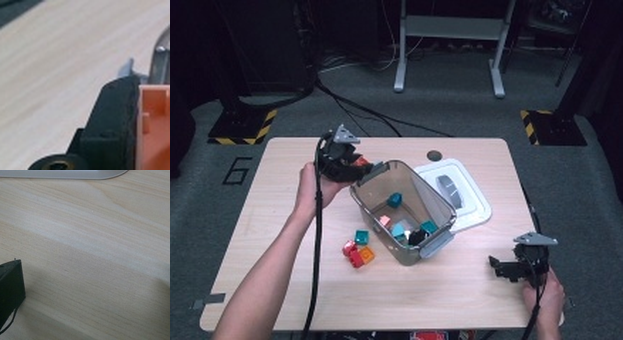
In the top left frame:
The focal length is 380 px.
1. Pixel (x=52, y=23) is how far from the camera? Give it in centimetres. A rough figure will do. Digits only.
43
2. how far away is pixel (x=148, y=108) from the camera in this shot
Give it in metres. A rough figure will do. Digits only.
0.11
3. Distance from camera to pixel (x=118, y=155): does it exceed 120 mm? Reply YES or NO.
NO.
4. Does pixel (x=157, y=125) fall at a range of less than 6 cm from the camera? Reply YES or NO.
NO.
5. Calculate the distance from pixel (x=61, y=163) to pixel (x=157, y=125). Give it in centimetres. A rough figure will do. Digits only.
4
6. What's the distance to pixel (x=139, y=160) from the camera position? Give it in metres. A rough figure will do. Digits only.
0.10
